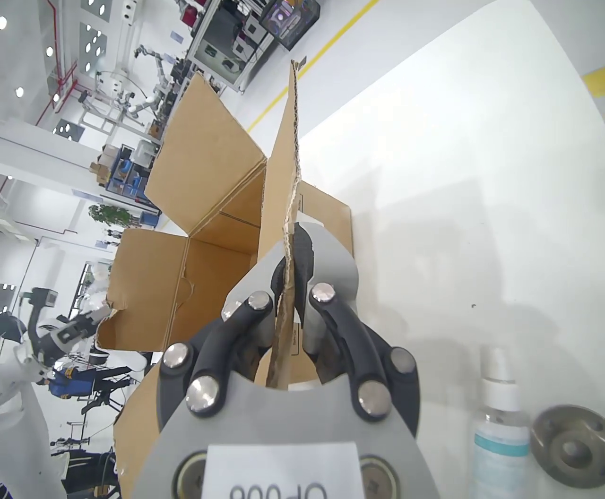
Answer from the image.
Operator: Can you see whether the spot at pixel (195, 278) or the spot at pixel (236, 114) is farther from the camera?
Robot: spot at pixel (236, 114)
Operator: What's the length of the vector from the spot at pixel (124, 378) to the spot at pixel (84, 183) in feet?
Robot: 14.5
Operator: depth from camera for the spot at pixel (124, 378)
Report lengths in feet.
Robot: 11.5
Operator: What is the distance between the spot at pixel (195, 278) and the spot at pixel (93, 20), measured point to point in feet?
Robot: 26.0
